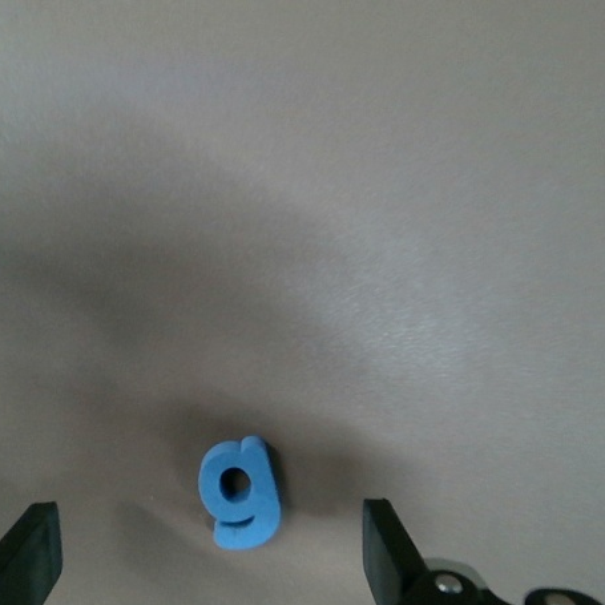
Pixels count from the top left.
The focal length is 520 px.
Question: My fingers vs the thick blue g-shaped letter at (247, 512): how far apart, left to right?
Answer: 11 millimetres right

